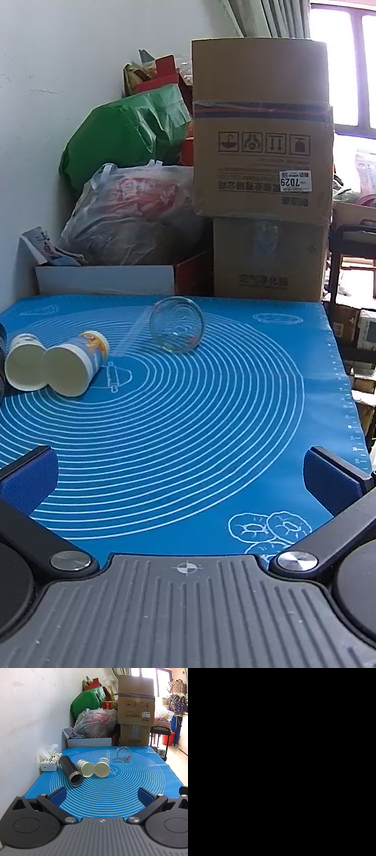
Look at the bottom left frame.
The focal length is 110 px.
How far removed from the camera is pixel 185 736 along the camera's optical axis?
1.573 meters

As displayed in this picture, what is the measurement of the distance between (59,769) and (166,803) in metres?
0.551

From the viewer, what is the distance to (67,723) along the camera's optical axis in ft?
3.032

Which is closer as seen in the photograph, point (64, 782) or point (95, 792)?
point (95, 792)

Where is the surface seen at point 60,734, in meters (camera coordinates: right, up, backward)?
(-0.267, 0.213, -0.799)

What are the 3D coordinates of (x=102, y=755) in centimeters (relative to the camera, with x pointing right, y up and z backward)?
(5.5, 4.1, -68.3)

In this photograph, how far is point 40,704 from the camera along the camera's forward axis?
50.7 cm

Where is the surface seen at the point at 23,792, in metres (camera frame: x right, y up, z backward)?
(-0.327, -0.139, -0.409)

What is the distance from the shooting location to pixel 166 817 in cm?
5.1

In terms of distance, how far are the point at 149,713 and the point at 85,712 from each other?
524 millimetres

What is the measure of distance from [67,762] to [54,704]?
0.482 metres

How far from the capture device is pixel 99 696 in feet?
3.080

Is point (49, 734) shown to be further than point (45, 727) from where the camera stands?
Yes

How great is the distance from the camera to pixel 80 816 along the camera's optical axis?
0.301m

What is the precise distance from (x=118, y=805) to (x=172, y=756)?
1.868 meters

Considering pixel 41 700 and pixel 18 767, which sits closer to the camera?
pixel 18 767

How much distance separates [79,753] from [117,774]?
0.363 meters

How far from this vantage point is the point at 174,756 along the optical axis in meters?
1.608

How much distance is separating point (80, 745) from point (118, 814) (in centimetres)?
66.5

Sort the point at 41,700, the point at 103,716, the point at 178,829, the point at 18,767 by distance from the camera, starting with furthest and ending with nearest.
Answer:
the point at 103,716 > the point at 41,700 > the point at 18,767 > the point at 178,829

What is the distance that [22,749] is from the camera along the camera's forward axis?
1.362ft

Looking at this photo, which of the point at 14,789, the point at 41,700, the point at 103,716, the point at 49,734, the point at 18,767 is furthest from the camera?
the point at 103,716

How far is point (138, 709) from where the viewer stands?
0.640 metres
